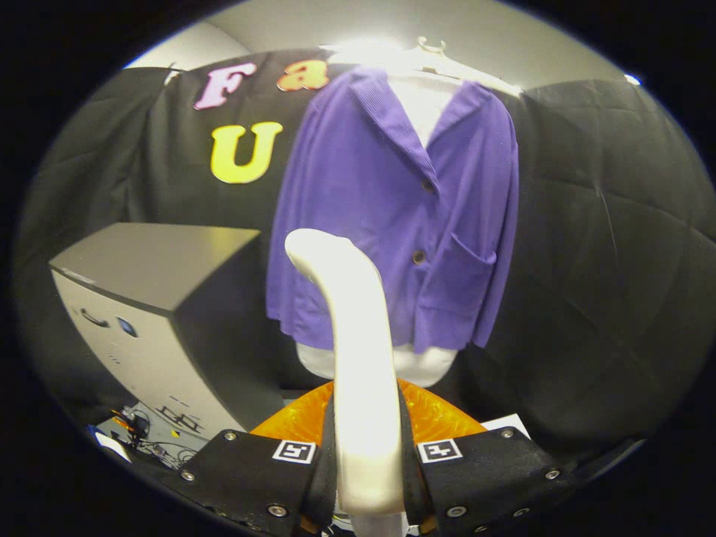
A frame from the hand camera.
How far from the point at (x=327, y=438) is the point at (x=527, y=150)? Answer in a sentence. Answer: The real-world distance between the point at (x=527, y=150) and the point at (x=327, y=438) is approximately 93 cm.
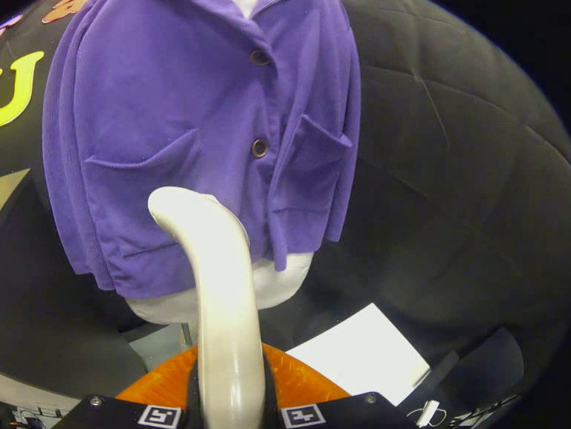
How far from the purple shirt located at (x=189, y=130) is the pocket located at (x=140, y=191)? Answer in a sentence. Answer: The real-world distance between the pocket located at (x=140, y=191) and the purple shirt located at (x=189, y=130) is approximately 9 cm.
